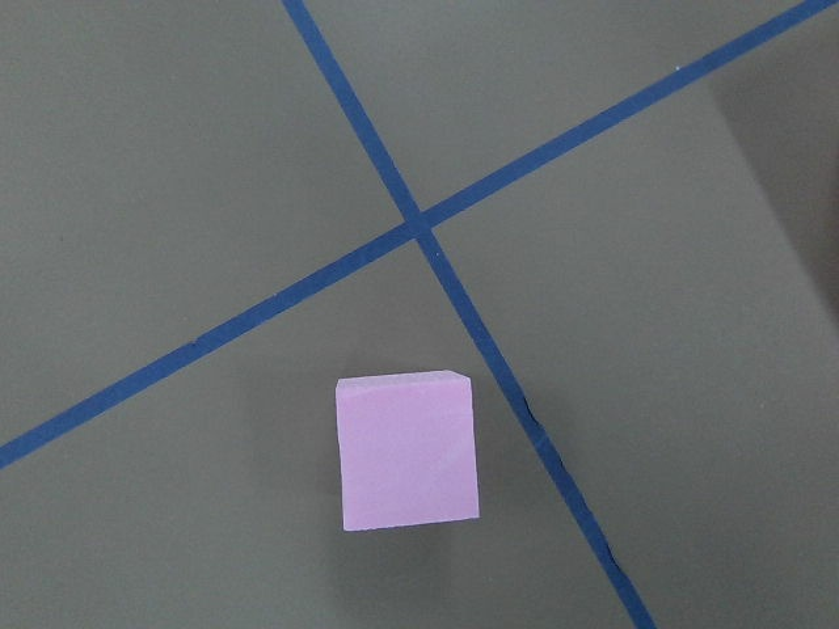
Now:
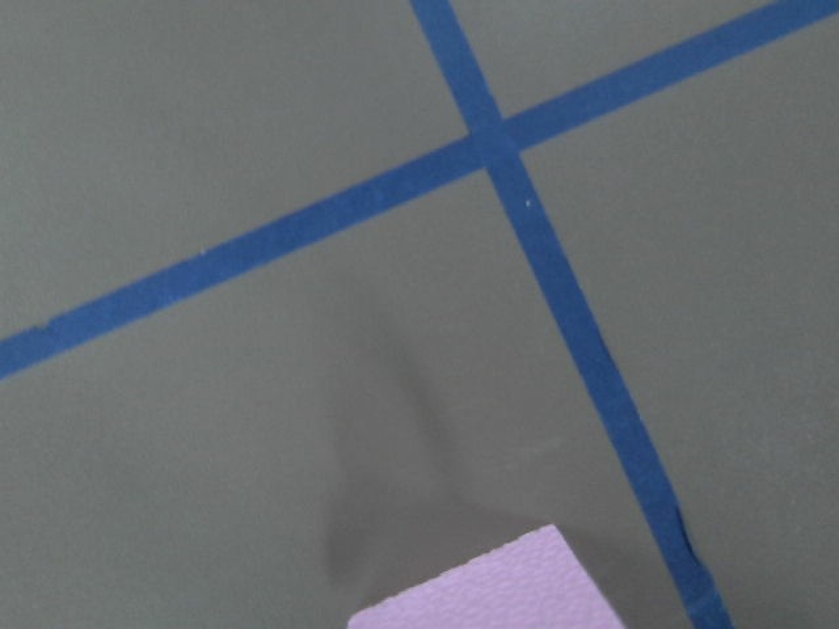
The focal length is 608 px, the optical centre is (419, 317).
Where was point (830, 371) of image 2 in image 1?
[591, 317]
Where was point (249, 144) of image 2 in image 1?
[283, 222]
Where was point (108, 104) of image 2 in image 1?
[199, 205]
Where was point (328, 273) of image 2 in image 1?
[333, 289]
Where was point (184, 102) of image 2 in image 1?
[243, 202]
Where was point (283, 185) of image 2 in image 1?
[304, 243]
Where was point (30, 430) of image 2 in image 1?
[174, 390]
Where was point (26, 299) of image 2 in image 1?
[163, 317]
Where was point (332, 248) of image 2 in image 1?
[334, 275]
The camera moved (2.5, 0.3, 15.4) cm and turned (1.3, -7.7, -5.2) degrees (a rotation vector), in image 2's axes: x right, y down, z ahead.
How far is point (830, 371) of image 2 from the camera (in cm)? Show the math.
In image 1: (591, 317)
Lens distortion: small
Corrected for the turn = (591, 317) rotated by (-1.3, 7.7, 5.2) degrees = (682, 351)
Disparity in x = 682 - 830 = -148 px
Pixels from centre = 682 - 419 = 263 px
Depth = (focal length × move right - pixels from centre × move ahead) / disparity = (608 × 2.5 - 263 × 15.4) / (-148) = (1520 - 4050.2) / (-148) = -2530.2 / (-148) = 17.1 cm
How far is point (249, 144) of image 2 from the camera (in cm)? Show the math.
In image 1: (283, 222)
Lens distortion: small
Corrected for the turn = (283, 222) rotated by (-1.3, 7.7, 5.2) degrees = (375, 230)
Disparity in x = 375 - 249 = 126 px
Pixels from centre = 375 - 419 = -44 px
Depth = (focal length × move right - pixels from centre × move ahead) / disparity = (608 × 2.5 - (-44) × 15.4) / 126 = (1520 - (-677.6)) / 126 = 2197.6 / 126 = 17.4 cm
